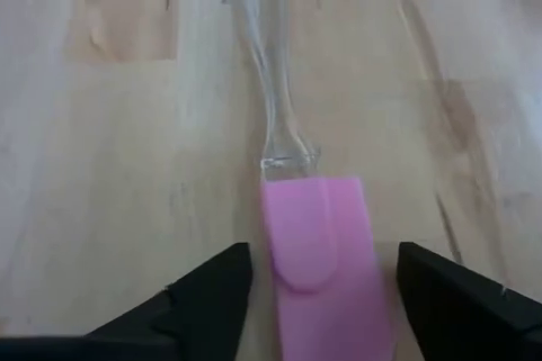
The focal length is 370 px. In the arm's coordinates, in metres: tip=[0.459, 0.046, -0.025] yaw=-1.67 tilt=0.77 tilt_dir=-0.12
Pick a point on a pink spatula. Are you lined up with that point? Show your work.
Pink spatula: at (320, 276)
Where the gripper would land if it went straight down: (332, 263)
Gap right in the picture ≈ -0.005 m
Gap up in the picture ≈ -0.008 m
Picture right, in the arm's axes = (cos(yaw), sin(yaw)) = (cos(-1.67), sin(-1.67)) = (-0.099, -0.995)
Picture up, in the arm's axes = (-sin(yaw), cos(yaw)) = (0.995, -0.099)
Move = gap right × picture right + gap up × picture up = -0.005 × (-0.099, -0.995) + (-0.008) × (0.995, -0.099) = (-0.007, 0.006) m
New position = tip + move = (0.459, 0.046) + (-0.007, 0.006) = (0.452, 0.052) m
Distance to move = √((-0.007)² + 0.006²) = 0.009 m
Lined up (within 0.02 m)? 0.009 < 0.02, so yes
